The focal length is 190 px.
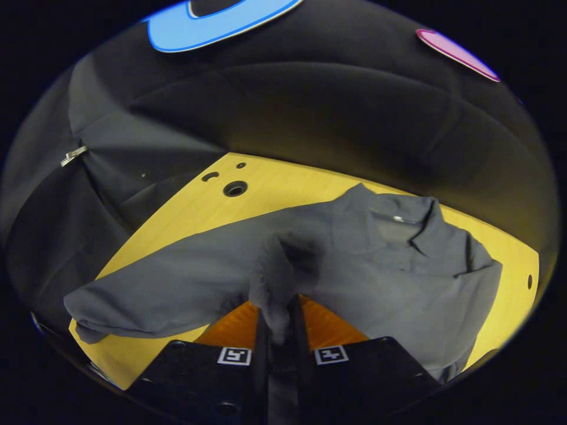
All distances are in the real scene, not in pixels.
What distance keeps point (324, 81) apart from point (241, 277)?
12.55 inches

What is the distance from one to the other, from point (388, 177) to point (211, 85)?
1.279ft

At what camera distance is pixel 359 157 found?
319 millimetres

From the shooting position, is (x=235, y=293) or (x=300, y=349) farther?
(x=235, y=293)

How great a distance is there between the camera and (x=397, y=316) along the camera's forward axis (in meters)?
0.166

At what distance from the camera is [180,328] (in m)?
0.176

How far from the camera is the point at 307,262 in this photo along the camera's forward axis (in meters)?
0.239

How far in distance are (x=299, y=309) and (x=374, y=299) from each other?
5.52 inches

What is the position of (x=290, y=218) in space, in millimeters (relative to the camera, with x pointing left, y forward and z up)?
(-11, 297, -10)

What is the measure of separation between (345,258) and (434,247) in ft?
0.497

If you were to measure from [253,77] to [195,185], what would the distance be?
1.027 feet

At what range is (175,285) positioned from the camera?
0.218 metres

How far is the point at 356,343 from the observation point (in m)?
0.061

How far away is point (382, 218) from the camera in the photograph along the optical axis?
27.4 centimetres

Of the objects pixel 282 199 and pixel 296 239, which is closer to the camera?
pixel 296 239

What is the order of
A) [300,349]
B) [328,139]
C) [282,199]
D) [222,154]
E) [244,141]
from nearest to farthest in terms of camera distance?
[300,349] → [328,139] → [282,199] → [244,141] → [222,154]

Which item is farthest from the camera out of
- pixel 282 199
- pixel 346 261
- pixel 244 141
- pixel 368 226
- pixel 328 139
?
pixel 244 141

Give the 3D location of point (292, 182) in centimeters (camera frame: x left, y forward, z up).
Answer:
(-2.0, 39.3, 7.3)

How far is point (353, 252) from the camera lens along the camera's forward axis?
9.85 inches

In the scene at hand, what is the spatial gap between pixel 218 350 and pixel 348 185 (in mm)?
379

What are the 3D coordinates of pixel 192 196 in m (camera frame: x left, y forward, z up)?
(0.206, 0.393, 0.043)

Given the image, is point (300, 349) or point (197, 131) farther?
point (197, 131)

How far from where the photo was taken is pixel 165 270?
23.6 centimetres
